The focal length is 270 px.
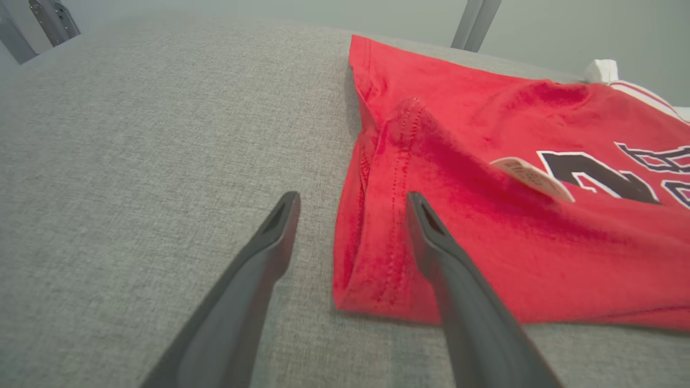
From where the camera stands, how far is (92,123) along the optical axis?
0.162 meters

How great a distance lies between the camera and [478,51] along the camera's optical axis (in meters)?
0.630

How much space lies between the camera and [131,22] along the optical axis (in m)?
0.281

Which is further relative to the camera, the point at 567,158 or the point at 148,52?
the point at 148,52

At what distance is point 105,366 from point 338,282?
0.092 metres

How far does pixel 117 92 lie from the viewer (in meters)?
0.185

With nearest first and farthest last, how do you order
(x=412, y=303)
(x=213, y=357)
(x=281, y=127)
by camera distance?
(x=213, y=357) → (x=412, y=303) → (x=281, y=127)

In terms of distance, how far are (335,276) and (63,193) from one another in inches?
5.75

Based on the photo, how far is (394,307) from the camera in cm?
10.3

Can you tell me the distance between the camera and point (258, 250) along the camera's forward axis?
7.7 cm

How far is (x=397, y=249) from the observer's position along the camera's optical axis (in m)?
0.104

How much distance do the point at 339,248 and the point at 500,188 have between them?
8.1 cm

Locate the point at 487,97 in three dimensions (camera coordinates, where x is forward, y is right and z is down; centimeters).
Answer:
(21.7, 11.9, -7.3)

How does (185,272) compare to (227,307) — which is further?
(185,272)

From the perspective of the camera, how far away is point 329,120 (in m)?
0.182

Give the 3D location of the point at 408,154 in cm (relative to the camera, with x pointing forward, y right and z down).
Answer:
(13.4, 3.2, -1.5)

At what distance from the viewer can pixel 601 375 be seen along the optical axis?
0.334 feet

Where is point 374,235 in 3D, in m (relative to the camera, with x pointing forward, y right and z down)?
(0.106, 0.012, 0.021)

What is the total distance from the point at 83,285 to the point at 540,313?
0.628 ft

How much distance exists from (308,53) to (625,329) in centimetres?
28.8

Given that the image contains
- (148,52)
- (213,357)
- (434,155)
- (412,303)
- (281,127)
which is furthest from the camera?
(148,52)

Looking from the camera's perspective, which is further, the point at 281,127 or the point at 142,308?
the point at 281,127

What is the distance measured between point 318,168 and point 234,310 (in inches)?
3.93
